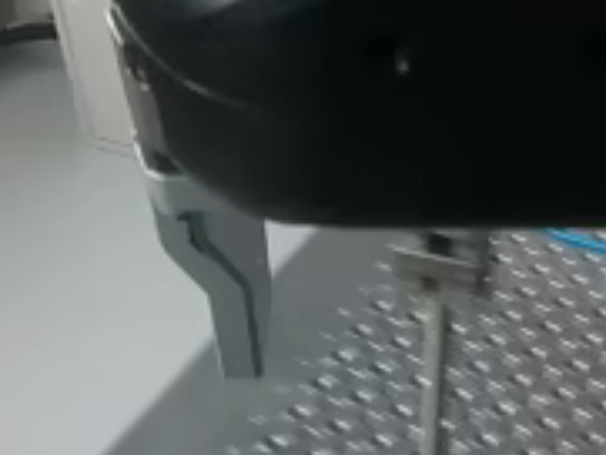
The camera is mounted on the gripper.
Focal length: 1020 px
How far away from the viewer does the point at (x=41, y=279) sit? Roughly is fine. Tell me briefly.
About 1.67 m.

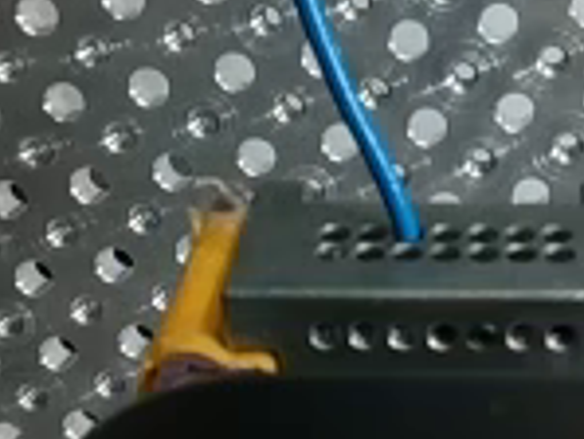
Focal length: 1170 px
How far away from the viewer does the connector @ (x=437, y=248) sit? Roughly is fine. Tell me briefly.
About 0.12 m.

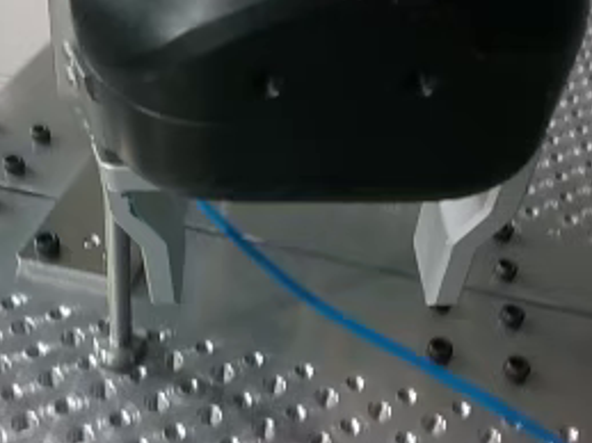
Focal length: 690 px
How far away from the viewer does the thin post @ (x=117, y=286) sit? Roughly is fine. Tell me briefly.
About 0.24 m.

